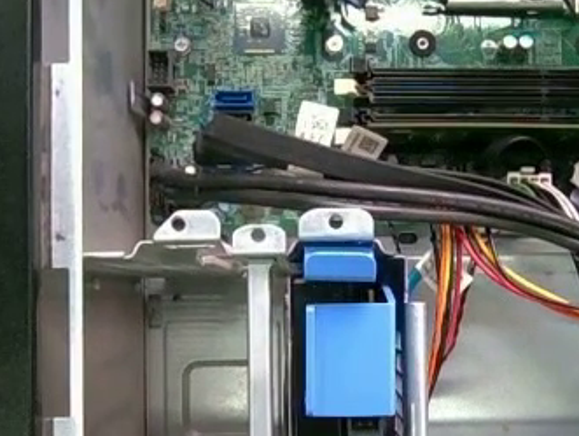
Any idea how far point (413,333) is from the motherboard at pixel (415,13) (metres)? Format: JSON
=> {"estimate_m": 0.190}
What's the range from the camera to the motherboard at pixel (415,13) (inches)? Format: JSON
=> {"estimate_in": 12.3}
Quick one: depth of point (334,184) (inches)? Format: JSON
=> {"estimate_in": 9.2}
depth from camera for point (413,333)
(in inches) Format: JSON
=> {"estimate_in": 6.5}
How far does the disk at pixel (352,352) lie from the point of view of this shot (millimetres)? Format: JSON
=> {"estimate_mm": 156}
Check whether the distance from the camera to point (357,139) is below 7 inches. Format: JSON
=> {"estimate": false}
